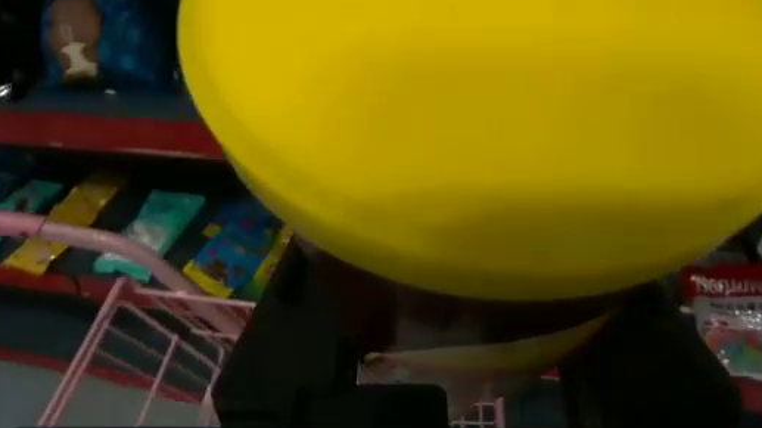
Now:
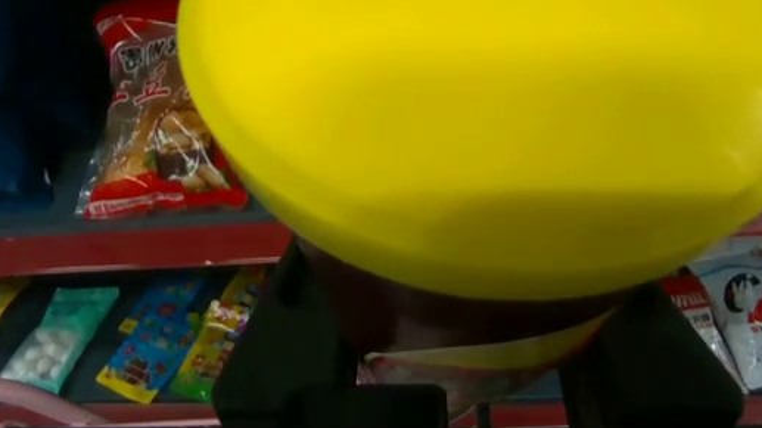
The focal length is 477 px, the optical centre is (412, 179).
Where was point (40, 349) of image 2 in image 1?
[137, 237]
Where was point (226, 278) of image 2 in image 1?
hidden
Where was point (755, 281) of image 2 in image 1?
out of view
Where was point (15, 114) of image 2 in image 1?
[157, 13]
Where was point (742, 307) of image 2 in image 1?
out of view
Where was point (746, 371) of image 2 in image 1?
out of view
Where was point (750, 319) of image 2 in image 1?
out of view
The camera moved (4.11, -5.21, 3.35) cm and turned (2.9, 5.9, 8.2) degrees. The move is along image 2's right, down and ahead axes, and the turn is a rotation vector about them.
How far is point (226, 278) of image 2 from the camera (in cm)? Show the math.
Match in image 1: hidden, so can't triangulate
Depth ≈ 84.7 cm
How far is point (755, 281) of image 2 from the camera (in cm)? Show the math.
Match in image 1: out of view, so can't triangulate
Depth ≈ 69.6 cm
